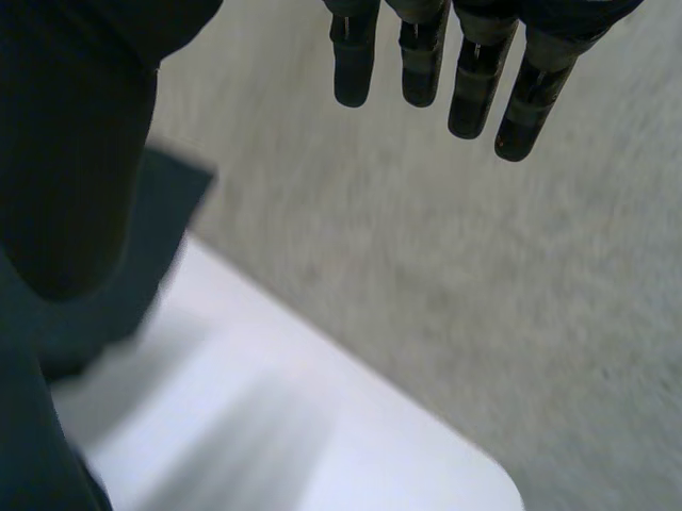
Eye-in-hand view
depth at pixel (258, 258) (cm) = 69.9
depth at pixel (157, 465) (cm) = 32.7
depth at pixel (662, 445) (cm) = 59.6
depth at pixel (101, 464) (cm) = 30.5
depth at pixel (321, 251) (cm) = 67.1
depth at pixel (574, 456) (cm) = 63.4
